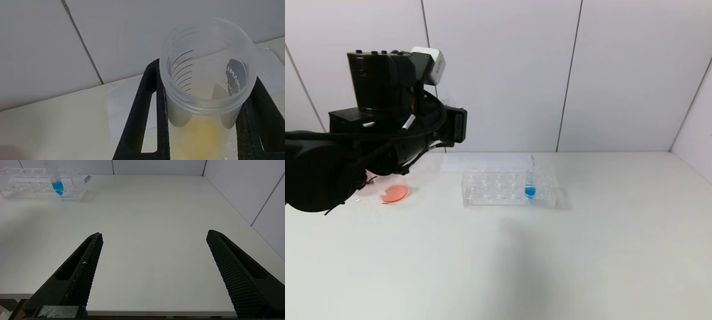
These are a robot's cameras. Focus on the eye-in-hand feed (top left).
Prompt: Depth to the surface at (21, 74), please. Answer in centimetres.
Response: 45.6

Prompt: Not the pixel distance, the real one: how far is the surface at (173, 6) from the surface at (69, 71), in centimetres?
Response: 20.0

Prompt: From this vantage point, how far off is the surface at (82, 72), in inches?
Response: 18.8

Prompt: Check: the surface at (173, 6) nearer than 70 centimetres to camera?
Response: Yes.

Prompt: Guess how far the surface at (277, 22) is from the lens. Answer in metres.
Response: 0.462

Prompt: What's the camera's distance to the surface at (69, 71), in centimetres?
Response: 46.9

